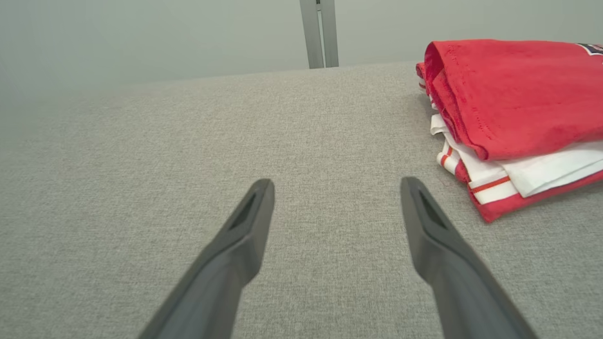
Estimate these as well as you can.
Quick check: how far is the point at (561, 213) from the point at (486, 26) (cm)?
62.8

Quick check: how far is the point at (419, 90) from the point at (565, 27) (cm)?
58.1

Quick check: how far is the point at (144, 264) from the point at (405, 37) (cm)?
70.1

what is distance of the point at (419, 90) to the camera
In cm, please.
36.0

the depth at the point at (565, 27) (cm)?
64.7

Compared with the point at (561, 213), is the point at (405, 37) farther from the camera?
yes

